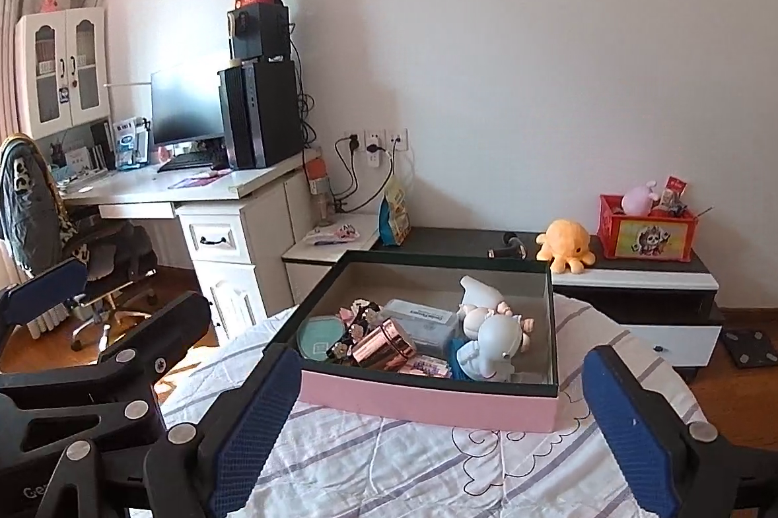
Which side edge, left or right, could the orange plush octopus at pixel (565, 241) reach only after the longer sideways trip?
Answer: Left
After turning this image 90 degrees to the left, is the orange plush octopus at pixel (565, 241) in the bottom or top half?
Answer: Top
